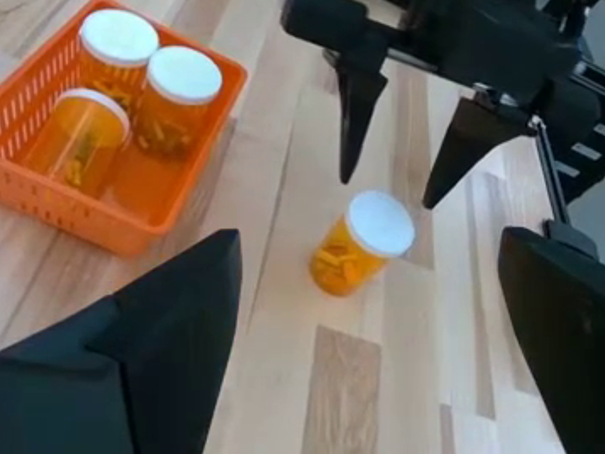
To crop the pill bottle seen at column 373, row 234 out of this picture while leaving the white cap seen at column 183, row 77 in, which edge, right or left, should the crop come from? right
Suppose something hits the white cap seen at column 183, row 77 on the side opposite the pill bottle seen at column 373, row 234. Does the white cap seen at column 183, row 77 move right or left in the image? right
